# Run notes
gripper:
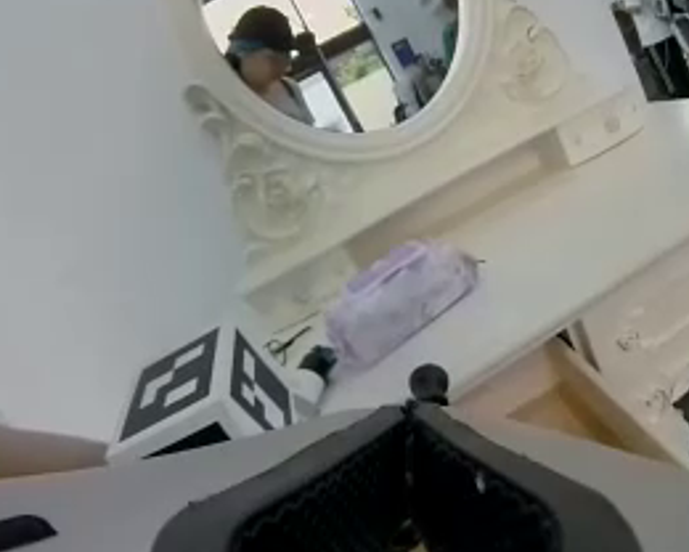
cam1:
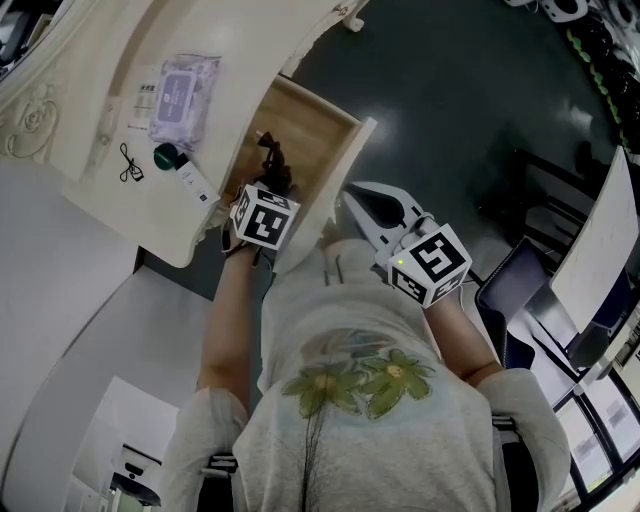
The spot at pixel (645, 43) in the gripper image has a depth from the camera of two hundred sixty-seven centimetres.
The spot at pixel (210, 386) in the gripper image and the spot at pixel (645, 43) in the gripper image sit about four hundred thirty-three centimetres from each other.
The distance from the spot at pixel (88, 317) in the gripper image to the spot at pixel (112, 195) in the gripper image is twenty-four centimetres.
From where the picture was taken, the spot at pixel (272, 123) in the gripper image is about sixty-three centimetres away.
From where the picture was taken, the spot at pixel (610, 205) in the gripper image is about forty-one centimetres away.
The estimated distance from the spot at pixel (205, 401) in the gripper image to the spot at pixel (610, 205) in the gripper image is forty-seven centimetres.
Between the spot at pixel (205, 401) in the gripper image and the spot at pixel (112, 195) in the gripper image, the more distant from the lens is the spot at pixel (112, 195) in the gripper image.
